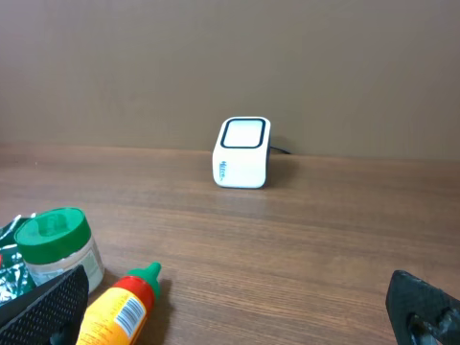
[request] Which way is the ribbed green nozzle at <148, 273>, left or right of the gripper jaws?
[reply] left
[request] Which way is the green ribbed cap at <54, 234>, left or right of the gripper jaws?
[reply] left
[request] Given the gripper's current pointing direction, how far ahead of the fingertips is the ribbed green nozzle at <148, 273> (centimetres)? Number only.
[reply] 17.0
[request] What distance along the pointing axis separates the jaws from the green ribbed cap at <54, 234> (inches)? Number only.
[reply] 6.9
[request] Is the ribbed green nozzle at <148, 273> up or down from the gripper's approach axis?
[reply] down
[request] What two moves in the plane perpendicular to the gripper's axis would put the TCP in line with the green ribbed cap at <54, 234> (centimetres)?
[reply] left by 17.9, then down by 10.9
